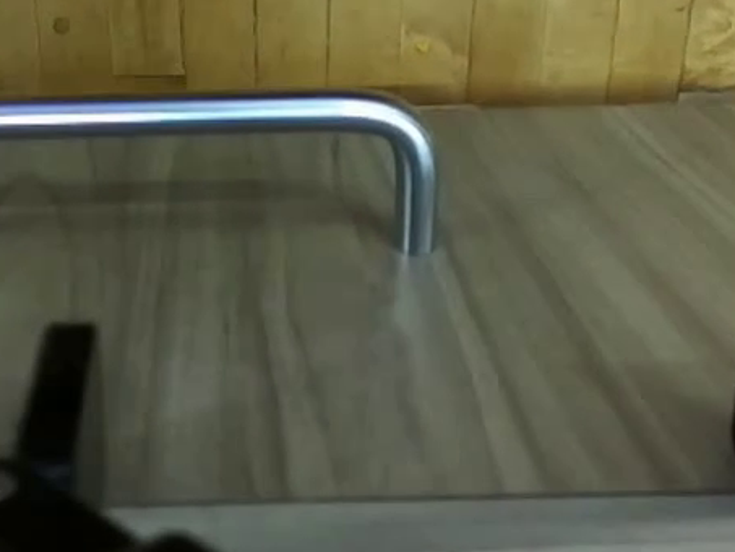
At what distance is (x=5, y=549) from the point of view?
10.1cm

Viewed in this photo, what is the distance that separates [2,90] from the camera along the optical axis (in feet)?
3.067

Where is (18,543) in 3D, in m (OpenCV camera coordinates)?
(-0.031, 0.024, 0.102)

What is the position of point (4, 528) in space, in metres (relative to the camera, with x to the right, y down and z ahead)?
(-0.033, 0.023, 0.104)

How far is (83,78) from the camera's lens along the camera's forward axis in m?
0.940

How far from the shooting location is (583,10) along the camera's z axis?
0.976m

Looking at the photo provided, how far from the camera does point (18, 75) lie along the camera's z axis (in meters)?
0.931

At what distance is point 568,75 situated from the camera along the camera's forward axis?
99.9 centimetres

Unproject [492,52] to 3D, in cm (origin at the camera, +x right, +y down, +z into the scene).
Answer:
(9.9, -18.2, 98.1)

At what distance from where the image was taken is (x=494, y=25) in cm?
97.1

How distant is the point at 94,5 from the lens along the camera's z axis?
36.07 inches

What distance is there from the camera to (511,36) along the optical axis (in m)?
0.977
